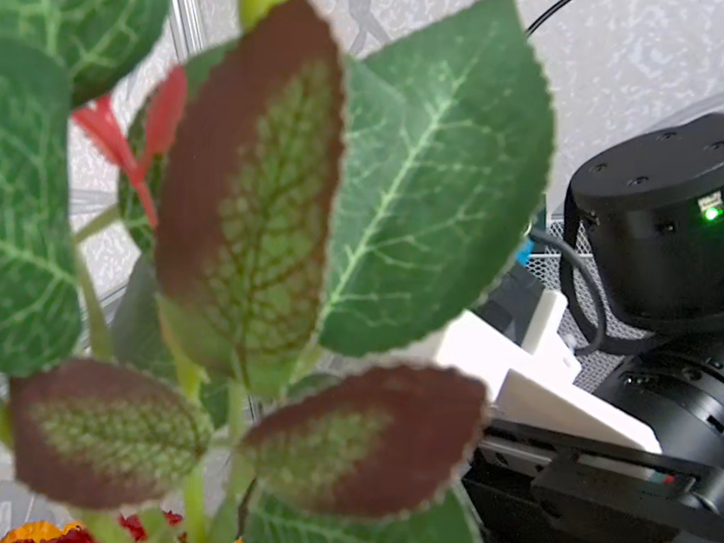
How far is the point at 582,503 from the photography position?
221mm

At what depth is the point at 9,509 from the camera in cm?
54.6

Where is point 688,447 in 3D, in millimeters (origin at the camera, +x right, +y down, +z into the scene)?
(108, 58, 242)

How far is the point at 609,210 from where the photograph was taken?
25.2 cm

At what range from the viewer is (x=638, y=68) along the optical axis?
2.217 ft

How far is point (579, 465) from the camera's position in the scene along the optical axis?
23.2 centimetres

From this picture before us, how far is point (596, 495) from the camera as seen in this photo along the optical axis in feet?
0.719

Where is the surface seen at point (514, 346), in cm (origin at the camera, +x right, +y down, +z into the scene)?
(4.5, 2.3, 20.7)

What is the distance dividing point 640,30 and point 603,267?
483 millimetres

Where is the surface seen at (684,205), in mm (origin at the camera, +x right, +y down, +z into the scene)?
(107, -22, 240)

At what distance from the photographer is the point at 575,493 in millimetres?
223

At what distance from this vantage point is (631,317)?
10.64 inches

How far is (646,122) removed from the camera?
0.693m
